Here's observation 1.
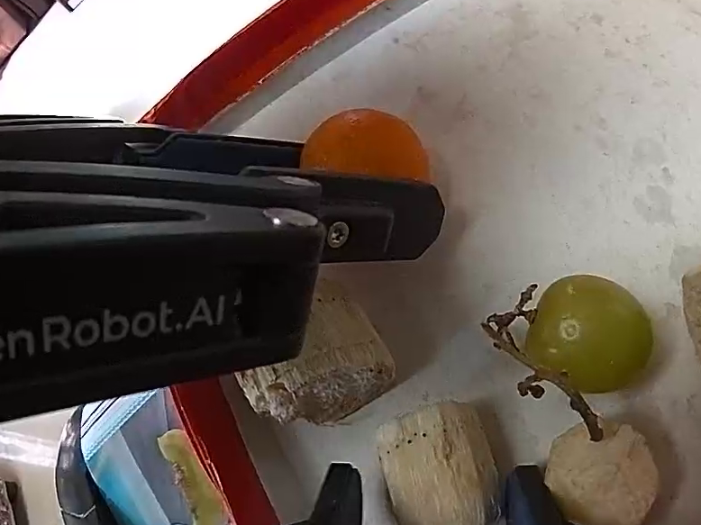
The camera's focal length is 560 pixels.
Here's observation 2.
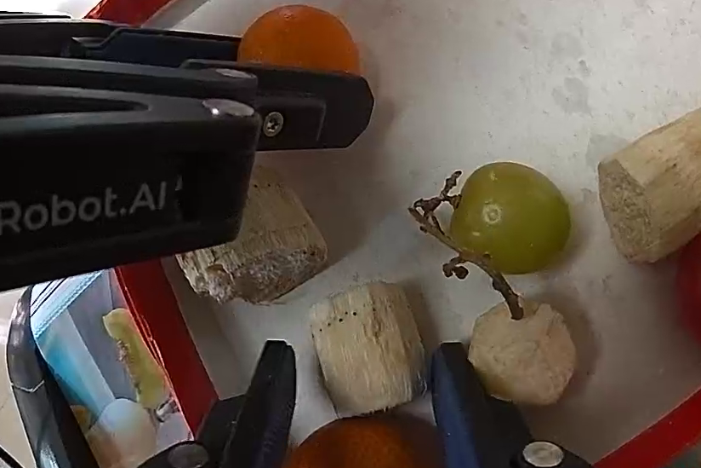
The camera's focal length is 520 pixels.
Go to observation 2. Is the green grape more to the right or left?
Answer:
Right.
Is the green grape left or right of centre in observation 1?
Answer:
Right.
